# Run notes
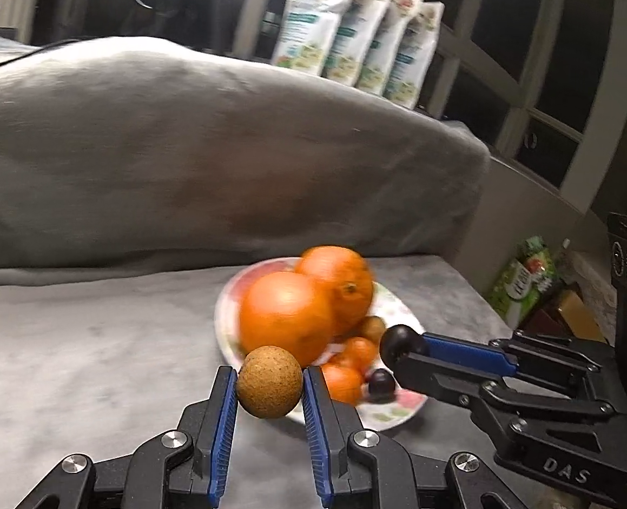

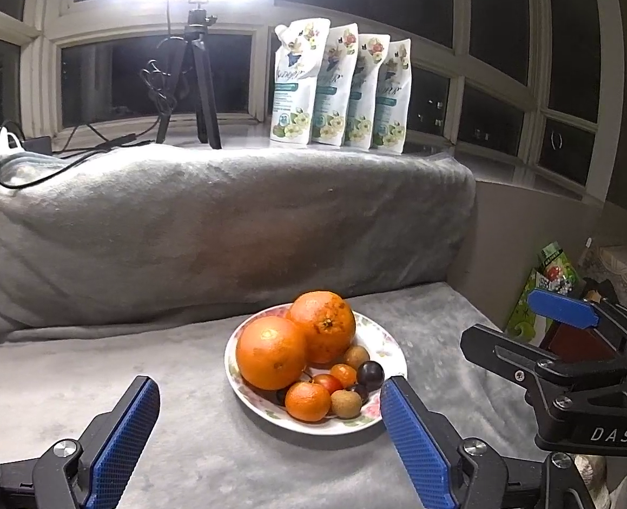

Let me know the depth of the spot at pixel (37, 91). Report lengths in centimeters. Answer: 64.7 cm
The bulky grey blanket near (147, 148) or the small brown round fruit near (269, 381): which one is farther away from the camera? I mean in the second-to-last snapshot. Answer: The bulky grey blanket
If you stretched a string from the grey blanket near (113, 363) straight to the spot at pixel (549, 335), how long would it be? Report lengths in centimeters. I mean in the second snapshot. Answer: 87.6 cm
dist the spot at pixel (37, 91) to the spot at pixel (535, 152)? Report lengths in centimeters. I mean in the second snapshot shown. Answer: 233.4 cm
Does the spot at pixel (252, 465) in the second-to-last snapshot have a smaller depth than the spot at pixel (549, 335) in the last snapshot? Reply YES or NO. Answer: YES
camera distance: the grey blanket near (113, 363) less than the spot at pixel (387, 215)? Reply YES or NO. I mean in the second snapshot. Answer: YES
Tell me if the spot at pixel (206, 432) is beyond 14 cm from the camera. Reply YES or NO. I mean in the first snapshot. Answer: NO
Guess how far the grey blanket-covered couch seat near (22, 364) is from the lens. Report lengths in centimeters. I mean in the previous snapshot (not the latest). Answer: 15.5 cm
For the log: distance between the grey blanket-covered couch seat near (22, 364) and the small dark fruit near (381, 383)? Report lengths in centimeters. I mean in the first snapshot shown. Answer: 25.8 cm
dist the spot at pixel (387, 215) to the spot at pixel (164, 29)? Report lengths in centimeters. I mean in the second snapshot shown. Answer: 90.6 cm
